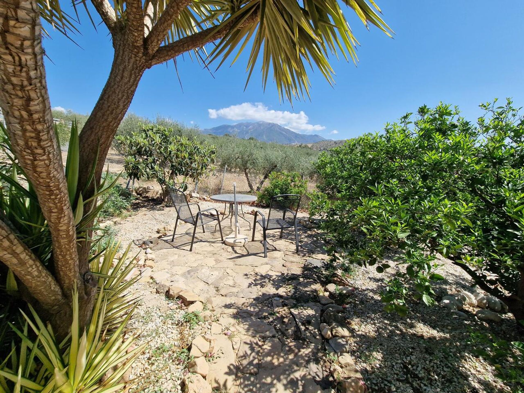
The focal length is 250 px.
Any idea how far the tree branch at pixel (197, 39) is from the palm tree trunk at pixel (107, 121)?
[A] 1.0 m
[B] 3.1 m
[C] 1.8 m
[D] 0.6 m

[A]

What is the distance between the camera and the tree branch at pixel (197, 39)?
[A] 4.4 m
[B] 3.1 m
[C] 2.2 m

[C]

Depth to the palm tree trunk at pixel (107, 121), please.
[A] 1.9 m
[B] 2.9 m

[A]

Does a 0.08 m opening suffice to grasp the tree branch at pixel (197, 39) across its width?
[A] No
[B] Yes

[A]

